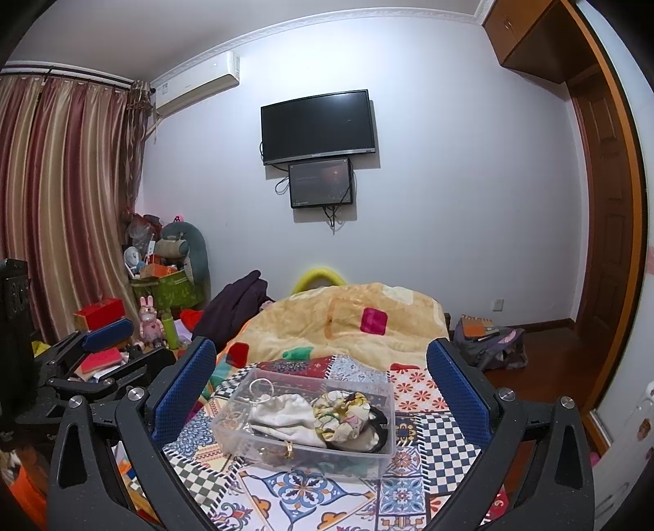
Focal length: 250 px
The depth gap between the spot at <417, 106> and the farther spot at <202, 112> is 0.31 m.
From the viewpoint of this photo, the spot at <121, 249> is 1.57 m away.
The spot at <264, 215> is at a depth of 1.68 m.
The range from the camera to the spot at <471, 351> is 1.20 m.
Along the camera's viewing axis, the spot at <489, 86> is 1.09 m out.
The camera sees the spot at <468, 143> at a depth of 1.26 m.
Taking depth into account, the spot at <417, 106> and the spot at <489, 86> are 0.63 m apart.
